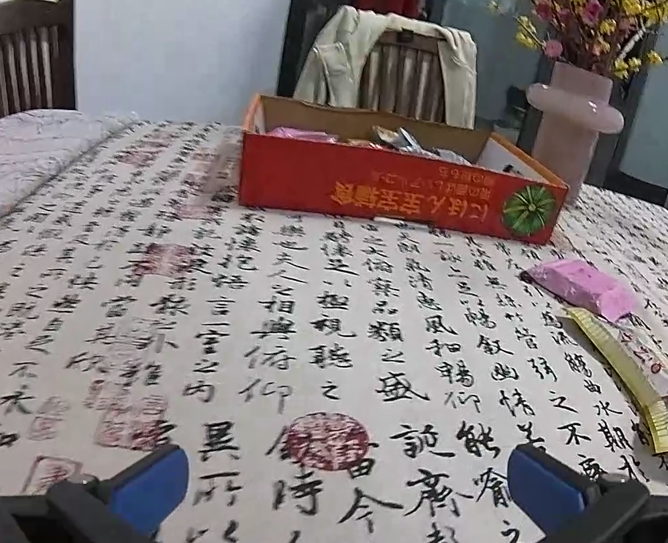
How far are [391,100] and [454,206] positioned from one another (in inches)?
38.80

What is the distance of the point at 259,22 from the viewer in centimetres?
169.9

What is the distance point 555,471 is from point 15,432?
0.21 meters

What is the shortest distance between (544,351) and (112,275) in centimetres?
28.8

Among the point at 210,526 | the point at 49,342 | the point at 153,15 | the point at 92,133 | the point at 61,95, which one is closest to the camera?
the point at 210,526

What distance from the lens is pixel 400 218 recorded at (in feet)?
1.49

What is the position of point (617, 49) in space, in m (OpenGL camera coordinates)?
(0.386, 0.321, -0.569)

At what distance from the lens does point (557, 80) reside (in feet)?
1.98

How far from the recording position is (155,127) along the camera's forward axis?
64.9cm

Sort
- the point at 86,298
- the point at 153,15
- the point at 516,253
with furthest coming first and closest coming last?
the point at 153,15, the point at 516,253, the point at 86,298

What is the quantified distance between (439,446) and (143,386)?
0.14 meters

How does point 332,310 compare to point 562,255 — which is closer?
point 332,310

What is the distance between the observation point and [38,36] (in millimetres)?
870

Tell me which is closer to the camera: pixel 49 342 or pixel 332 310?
pixel 49 342

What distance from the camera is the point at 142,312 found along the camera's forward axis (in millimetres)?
278

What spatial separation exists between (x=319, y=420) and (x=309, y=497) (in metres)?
0.04

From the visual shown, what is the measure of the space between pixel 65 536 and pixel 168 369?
0.17 metres

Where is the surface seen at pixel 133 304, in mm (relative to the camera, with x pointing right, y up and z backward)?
(-120, -18, -283)

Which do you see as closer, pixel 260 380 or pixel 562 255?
pixel 260 380

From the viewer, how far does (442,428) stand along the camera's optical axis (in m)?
0.23

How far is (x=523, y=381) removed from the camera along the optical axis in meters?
0.28

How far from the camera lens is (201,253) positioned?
35.0 cm

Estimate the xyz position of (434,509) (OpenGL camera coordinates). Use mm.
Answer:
(42, -98, -189)
